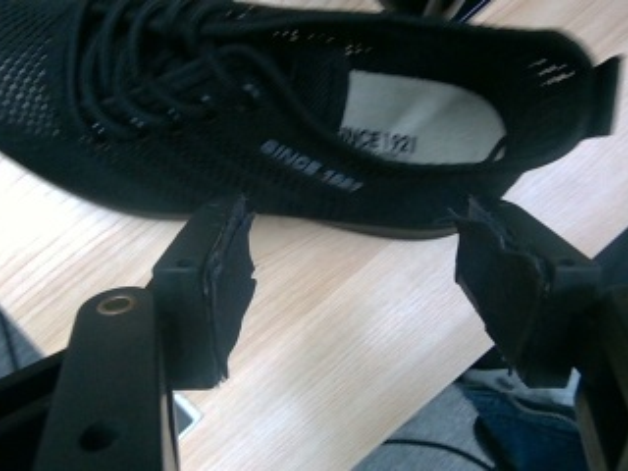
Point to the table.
[379, 344]
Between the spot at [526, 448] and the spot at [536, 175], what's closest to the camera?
the spot at [536, 175]
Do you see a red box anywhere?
no
